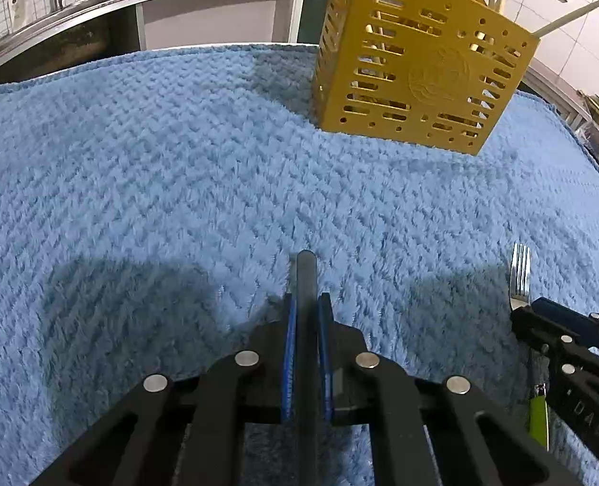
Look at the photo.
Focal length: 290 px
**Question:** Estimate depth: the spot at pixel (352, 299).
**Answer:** 136 mm

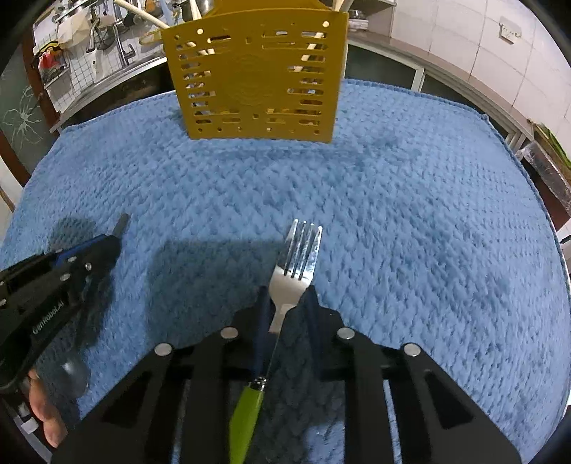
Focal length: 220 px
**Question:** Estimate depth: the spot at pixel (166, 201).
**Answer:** 160 mm

